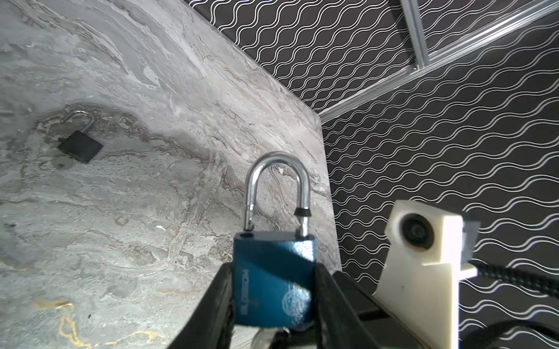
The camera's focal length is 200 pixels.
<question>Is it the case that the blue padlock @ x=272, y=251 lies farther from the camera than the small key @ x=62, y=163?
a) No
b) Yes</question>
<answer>a) No</answer>
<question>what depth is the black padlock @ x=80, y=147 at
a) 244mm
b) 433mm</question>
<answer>a) 244mm</answer>
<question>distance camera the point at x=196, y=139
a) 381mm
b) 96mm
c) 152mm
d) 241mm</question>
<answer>a) 381mm</answer>
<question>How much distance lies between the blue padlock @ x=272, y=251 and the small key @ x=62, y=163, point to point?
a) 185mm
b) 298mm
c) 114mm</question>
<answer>b) 298mm</answer>
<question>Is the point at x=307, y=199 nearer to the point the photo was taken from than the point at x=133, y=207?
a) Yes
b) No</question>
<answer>a) Yes</answer>
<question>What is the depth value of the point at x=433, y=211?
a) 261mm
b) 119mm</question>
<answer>b) 119mm</answer>
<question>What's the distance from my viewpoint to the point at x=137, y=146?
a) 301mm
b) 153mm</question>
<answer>a) 301mm</answer>
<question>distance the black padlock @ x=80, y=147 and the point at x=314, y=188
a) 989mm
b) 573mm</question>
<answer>b) 573mm</answer>
